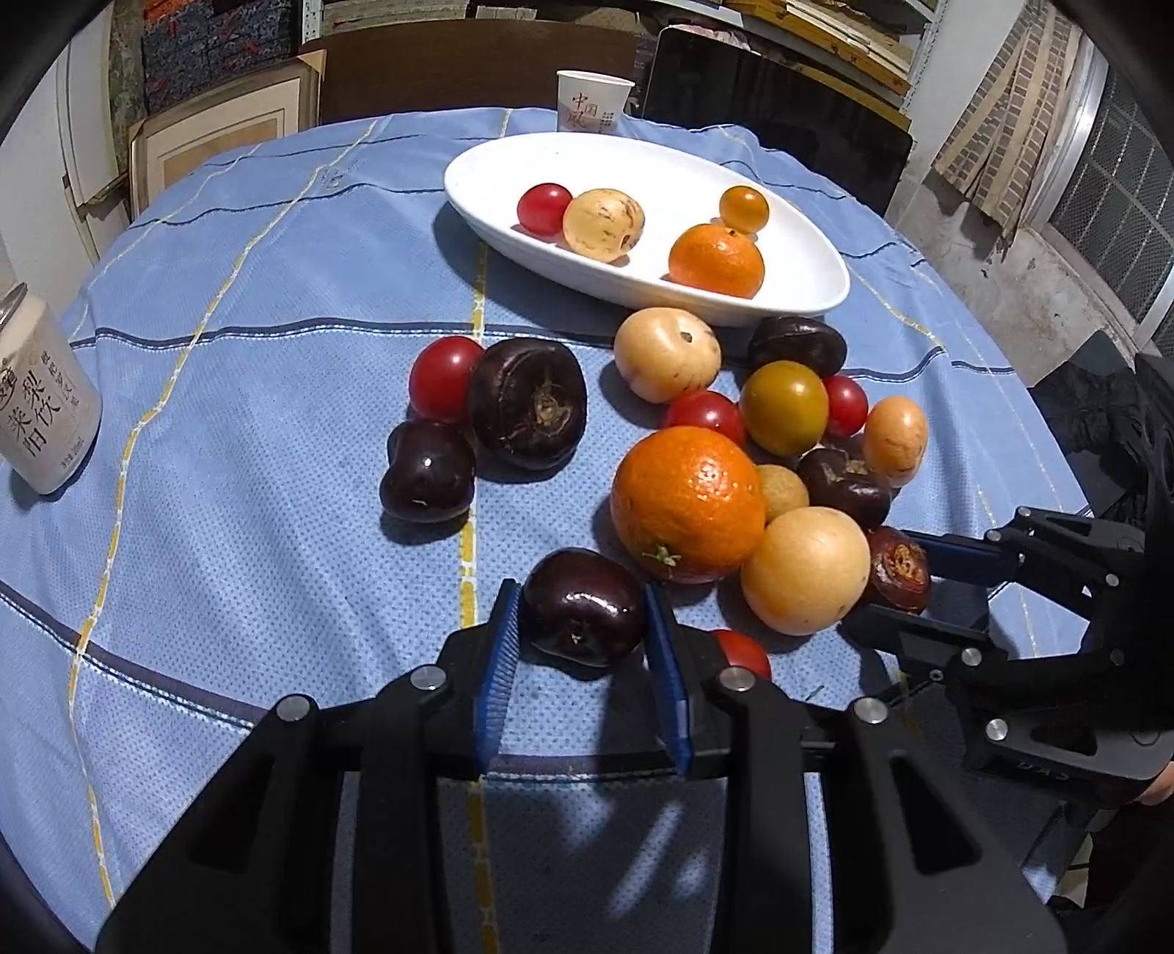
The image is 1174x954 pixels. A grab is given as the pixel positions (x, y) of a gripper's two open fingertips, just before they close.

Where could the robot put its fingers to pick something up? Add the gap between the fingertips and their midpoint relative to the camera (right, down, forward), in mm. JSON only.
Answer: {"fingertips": [[367, 455], [606, 418]], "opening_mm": 83, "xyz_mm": [-30, -16, 146]}

